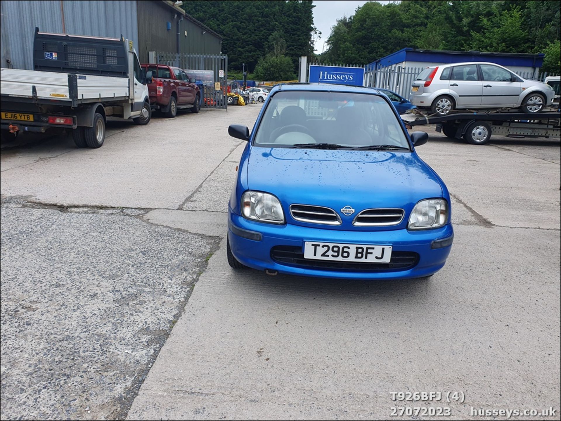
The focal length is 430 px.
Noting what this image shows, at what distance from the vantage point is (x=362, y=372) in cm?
241

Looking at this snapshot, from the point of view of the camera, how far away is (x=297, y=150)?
3793 millimetres

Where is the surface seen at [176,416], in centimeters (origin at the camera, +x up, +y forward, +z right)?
(-97, 204, -49)

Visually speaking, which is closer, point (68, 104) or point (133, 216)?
point (133, 216)

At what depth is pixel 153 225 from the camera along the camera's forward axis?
4.74m

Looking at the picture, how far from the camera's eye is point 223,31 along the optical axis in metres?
69.1

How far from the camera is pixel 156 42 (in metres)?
22.8

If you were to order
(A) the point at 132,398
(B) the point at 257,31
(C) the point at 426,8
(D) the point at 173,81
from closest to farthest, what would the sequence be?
(A) the point at 132,398 → (D) the point at 173,81 → (C) the point at 426,8 → (B) the point at 257,31

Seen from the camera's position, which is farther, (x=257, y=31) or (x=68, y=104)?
(x=257, y=31)

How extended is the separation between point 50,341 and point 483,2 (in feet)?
81.5

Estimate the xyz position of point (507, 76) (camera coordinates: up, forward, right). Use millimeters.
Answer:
(4031, 13023, 6834)

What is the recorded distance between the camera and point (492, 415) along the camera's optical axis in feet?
6.81

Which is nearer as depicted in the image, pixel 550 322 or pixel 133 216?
pixel 550 322

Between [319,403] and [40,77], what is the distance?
7.72 meters

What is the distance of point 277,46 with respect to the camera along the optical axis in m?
73.4

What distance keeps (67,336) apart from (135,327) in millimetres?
389

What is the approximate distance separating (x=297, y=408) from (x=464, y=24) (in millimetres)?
29114

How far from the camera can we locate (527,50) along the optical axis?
66.1 feet

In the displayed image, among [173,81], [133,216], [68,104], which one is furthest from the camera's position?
[173,81]

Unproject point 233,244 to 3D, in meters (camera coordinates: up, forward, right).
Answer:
(-0.25, 3.18, -0.34)

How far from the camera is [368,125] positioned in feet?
13.9

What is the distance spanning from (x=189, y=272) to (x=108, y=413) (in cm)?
164

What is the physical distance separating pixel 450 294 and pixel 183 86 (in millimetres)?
16588
